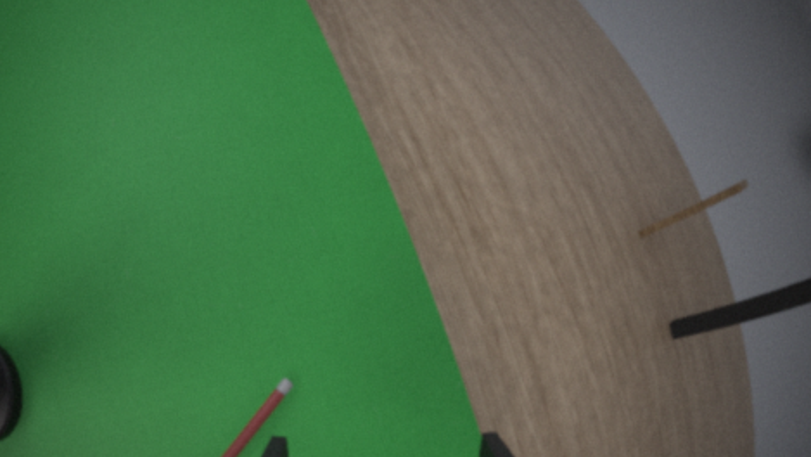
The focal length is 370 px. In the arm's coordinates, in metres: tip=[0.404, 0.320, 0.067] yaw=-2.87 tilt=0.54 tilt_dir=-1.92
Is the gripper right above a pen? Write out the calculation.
Pen: at (248, 431)
Going straight down, the gripper lands at: (311, 419)
Error right in the picture ≈ -0.052 m
Error up in the picture ≈ -0.011 m
Picture right, in the arm's axes = (cos(yaw), sin(yaw)) = (cos(-2.87), sin(-2.87)) = (-0.963, -0.268)
Picture up, in the arm's axes = (-sin(yaw), cos(yaw)) = (0.268, -0.963)
Move = error right × picture right + error up × picture up = -0.052 × (-0.963, -0.268) + (-0.011) × (0.268, -0.963) = (0.047, 0.025) m
Goal = tip + move = (0.404, 0.320) + (0.047, 0.025) = (0.451, 0.345) m
Distance to move = √(0.047² + 0.025²) = 0.053 m
Lined up (within 0.02 m)? 0.053 ≥ 0.02, so no
